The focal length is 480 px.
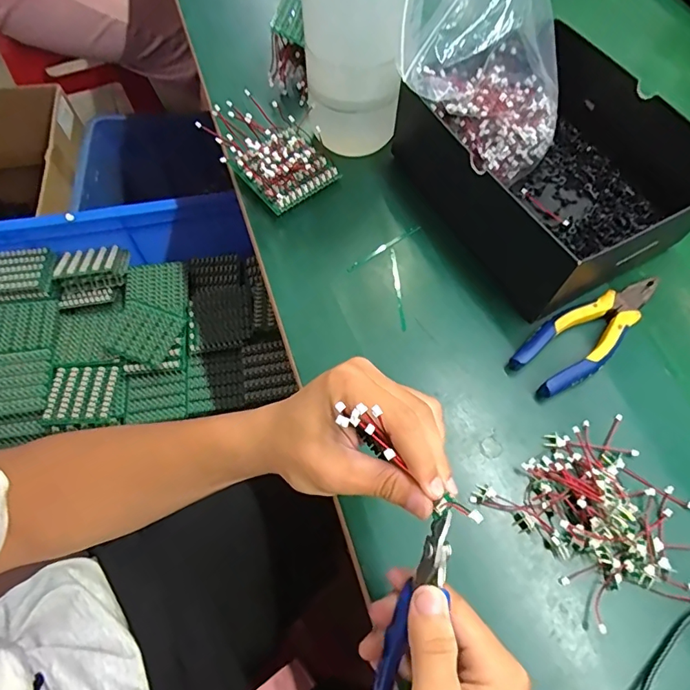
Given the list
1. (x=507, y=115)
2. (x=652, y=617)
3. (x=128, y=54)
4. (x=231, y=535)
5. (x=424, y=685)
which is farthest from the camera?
(x=128, y=54)

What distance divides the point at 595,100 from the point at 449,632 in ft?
1.634

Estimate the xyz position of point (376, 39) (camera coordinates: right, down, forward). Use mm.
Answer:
(27, -261, 408)

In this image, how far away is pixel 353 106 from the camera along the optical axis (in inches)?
17.77

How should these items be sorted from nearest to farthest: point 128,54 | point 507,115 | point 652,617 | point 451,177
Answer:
point 652,617 < point 507,115 < point 451,177 < point 128,54

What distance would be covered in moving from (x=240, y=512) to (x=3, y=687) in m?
0.257

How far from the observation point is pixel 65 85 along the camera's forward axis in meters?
1.442

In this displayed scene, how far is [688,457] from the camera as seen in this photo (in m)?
0.368

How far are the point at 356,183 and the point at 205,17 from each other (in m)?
0.331

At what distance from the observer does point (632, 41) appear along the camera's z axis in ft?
2.306

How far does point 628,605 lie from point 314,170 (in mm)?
447

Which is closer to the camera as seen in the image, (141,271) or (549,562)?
(549,562)

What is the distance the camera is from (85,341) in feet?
2.159

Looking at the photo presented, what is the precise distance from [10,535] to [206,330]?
0.383 metres

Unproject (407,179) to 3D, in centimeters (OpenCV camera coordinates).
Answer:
(6.6, -17.3, 50.0)

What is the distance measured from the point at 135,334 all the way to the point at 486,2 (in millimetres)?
551

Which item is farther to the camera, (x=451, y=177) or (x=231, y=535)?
(x=231, y=535)

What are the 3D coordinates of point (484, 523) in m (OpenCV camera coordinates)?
(0.103, 0.132, 0.353)

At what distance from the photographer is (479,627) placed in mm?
245

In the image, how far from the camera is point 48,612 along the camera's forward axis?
0.418 meters

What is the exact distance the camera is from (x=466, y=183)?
18.13 inches

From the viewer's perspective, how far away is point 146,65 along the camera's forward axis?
116.3cm

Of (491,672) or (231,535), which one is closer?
(491,672)
